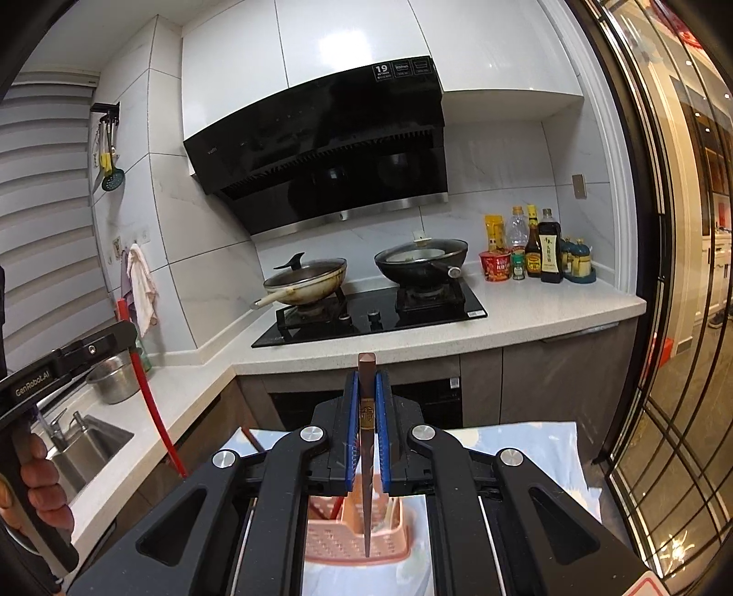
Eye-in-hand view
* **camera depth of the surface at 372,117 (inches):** 28.2
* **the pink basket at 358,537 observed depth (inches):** 8.8
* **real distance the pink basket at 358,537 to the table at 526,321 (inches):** 25.6
